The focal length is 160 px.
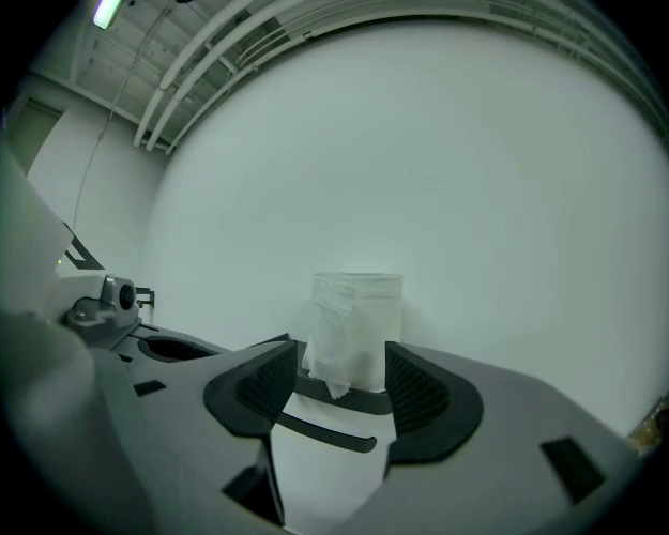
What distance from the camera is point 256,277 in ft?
0.930

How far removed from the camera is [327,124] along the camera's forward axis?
10.66 inches

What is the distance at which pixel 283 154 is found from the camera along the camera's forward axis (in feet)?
0.989

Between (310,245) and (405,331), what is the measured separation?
0.590 feet

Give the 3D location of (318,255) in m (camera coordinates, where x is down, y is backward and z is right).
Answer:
(-0.018, -0.241, -0.024)

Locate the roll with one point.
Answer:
(356, 327)

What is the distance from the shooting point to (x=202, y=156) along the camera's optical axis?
20.24 inches

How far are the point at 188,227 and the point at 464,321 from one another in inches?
29.87

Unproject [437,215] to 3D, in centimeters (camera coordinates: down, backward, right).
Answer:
(-6.7, -18.4, 13.4)

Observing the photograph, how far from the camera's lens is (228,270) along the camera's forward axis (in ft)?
1.047

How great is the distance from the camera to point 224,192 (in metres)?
0.374

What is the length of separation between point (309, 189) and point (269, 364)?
0.265 metres

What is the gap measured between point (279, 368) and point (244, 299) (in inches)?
10.15

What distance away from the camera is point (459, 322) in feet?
0.528

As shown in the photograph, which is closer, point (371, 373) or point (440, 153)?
point (371, 373)

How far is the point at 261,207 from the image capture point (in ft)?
0.988

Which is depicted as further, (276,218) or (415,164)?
(276,218)
